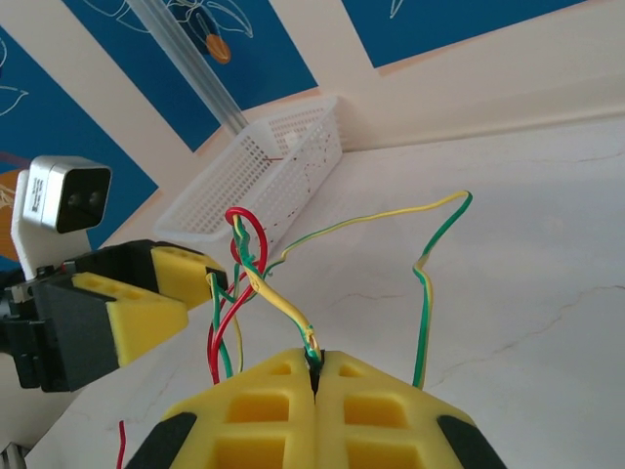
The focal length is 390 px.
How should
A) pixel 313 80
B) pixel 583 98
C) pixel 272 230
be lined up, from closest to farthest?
1. pixel 583 98
2. pixel 272 230
3. pixel 313 80

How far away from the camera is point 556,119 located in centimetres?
49.4

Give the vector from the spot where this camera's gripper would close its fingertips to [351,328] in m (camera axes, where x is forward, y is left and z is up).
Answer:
(0.328, -0.043, -0.070)

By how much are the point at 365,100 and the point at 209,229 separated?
378mm

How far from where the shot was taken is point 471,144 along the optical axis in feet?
1.774

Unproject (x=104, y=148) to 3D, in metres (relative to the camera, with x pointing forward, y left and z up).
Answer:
(0.708, 0.382, 0.161)

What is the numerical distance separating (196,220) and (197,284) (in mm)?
490

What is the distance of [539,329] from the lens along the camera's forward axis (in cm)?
31.5

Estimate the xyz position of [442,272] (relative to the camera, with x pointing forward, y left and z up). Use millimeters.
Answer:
(410, -141, -40)

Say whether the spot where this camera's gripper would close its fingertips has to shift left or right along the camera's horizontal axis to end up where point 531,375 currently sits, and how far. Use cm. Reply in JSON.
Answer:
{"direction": "right", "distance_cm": 16.9}

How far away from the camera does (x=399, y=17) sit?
0.508m

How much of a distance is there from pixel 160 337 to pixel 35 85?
0.646 metres

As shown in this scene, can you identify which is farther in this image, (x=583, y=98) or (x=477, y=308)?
(x=583, y=98)

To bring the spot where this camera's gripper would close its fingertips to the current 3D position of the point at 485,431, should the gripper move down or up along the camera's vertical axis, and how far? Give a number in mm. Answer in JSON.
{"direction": "down", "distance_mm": 113}

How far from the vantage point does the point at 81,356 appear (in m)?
0.196

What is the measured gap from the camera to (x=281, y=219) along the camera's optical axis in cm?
61.3

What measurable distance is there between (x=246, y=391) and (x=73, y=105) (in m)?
0.766

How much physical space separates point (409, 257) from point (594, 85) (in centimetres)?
29.5

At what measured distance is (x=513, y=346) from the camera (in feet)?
1.037

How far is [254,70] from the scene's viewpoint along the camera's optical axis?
74.0 cm

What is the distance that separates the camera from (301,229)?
0.622 meters

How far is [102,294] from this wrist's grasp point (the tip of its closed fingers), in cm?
15.0

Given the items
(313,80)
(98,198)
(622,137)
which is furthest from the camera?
(313,80)

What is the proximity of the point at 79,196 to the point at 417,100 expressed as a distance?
1.663 ft

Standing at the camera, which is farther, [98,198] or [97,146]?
[97,146]

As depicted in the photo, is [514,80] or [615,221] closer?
[615,221]

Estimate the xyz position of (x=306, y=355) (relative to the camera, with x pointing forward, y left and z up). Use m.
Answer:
(0.087, 0.001, -0.027)
